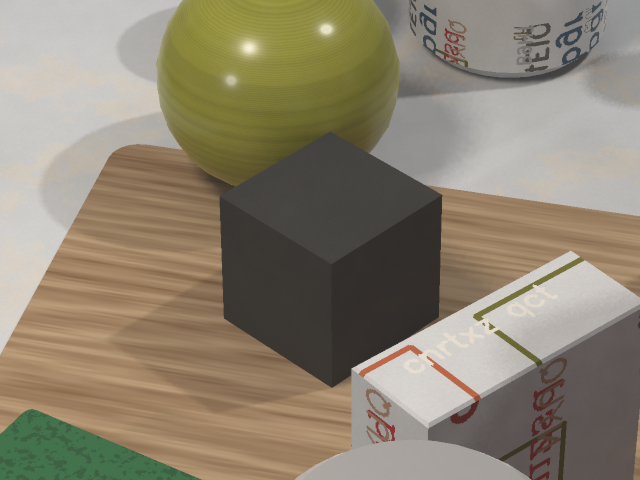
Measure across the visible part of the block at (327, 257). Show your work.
Physical span: about 7.6 cm
Edge pixels: (230, 322), (431, 189)
Span in pixels = sqrt((431 - 230)^2 + (322 - 189)^2) = 241 px
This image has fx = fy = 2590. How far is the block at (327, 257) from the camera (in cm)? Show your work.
Distance = focal length * physical span / span in pixels = 2590 * 7.6 / 241 = 81.7 cm
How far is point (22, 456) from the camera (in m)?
0.710
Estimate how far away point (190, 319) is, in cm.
79.6
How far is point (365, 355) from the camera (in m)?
0.775
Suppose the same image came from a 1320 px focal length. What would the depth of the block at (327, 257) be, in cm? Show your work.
Distance = focal length * physical span / span in pixels = 1320 * 7.6 / 241 = 41.6 cm
